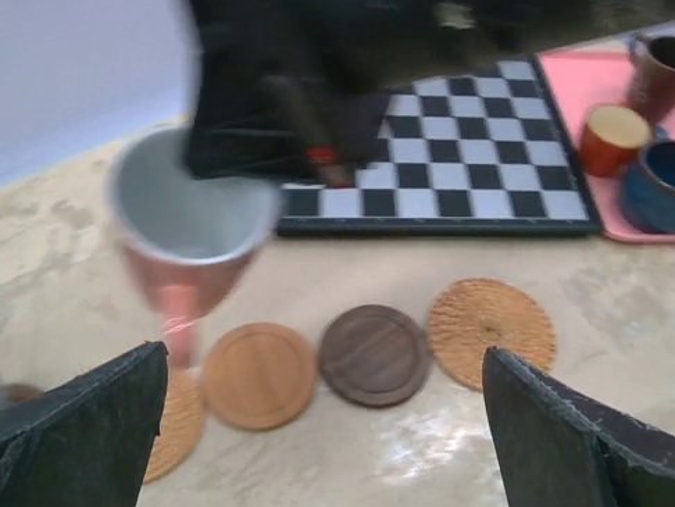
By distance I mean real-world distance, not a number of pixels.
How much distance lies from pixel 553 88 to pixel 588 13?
0.57 m

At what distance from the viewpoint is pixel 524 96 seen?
611 mm

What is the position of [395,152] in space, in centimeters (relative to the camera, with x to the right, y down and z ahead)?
(5.8, -10.2, 54.9)

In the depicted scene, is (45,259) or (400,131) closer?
(45,259)

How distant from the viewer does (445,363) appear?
16.88 inches

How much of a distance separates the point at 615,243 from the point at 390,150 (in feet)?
0.78

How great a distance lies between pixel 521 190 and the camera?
1.712 feet

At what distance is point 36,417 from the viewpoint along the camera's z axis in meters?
0.09

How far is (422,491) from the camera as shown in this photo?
0.37 metres

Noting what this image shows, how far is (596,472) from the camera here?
8.0 cm

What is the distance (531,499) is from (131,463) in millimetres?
88

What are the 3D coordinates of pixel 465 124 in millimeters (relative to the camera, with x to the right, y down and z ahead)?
(138, -138, 579)

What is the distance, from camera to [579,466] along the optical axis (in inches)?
3.35

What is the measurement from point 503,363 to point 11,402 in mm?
399

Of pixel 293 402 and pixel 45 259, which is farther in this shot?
pixel 45 259

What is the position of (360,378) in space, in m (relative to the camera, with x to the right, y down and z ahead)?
(0.018, 0.097, 0.417)

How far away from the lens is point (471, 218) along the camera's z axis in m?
0.50

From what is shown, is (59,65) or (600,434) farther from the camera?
(59,65)

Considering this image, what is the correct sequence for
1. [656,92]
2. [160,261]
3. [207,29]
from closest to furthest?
[207,29] → [160,261] → [656,92]

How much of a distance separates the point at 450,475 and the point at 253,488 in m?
0.14

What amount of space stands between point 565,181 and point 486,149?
0.278 ft

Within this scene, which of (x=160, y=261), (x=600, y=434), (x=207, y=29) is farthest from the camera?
(x=160, y=261)

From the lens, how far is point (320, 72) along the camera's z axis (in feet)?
0.53
